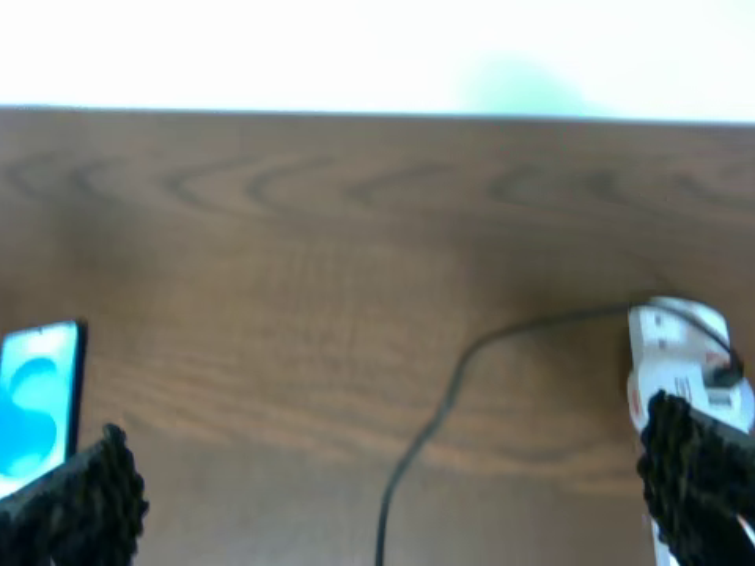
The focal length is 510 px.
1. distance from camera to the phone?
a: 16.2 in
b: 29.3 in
a: 16.2 in
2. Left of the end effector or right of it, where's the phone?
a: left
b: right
a: left
